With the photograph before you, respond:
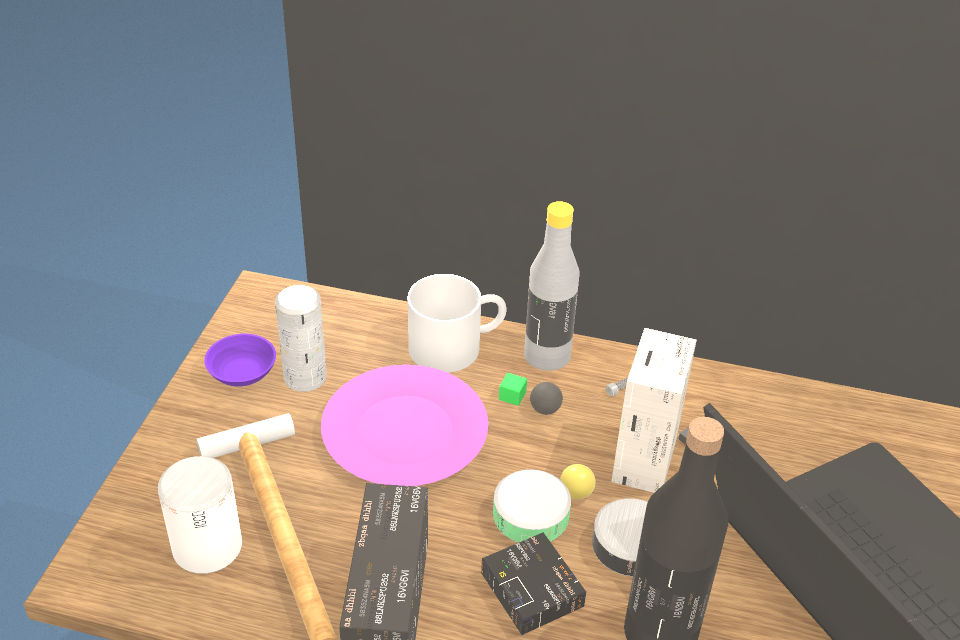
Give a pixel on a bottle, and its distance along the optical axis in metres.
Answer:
(552, 294), 1.412 metres

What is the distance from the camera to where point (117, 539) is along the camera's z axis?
127.8 cm

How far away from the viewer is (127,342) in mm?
2536

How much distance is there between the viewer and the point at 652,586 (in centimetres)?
111.5

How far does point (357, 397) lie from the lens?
143.5 cm

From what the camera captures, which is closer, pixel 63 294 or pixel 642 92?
pixel 642 92

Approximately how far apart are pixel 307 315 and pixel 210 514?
28.2 cm

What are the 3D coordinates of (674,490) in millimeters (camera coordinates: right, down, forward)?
(174, 153, 1055)

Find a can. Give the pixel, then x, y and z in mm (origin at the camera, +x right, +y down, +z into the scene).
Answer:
(531,505), at (56, 202, 1285)

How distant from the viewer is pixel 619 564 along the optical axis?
1248 mm

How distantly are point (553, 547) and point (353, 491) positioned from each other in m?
0.242

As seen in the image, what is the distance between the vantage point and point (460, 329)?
1445 millimetres

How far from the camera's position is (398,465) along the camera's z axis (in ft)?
4.471

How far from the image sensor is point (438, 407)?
4.710 ft

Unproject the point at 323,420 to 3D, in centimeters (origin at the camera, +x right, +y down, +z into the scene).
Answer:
(-18.6, 11.9, 139.7)

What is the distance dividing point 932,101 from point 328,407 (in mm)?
839

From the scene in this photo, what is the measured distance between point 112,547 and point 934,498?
91.6 cm

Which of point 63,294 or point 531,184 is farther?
point 63,294
